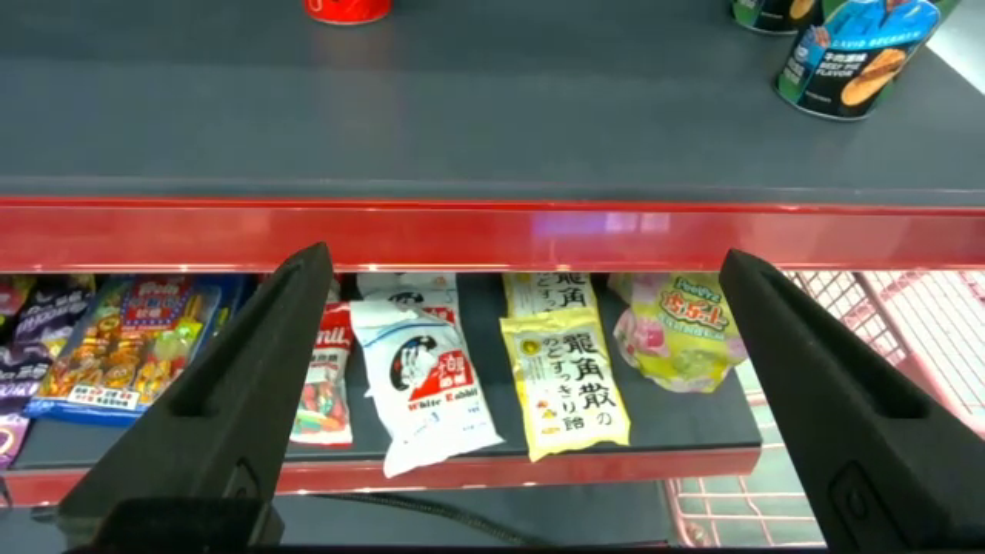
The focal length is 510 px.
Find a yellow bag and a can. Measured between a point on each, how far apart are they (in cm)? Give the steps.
Yellow bag: at (576, 417), depth ≈ 59.1 cm
Can: at (859, 39), depth ≈ 29.1 cm
Difference in the image plane ≈ 31.6 cm
Depth difference = 59.1 − 29.1 = 30.0 cm
Distance = √(difference in the image plane² + depth difference²) = √(31.6² + 30.0²) = 43.6 cm
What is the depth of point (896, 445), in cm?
7.3
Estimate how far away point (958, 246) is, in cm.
28.7
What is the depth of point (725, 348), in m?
0.580
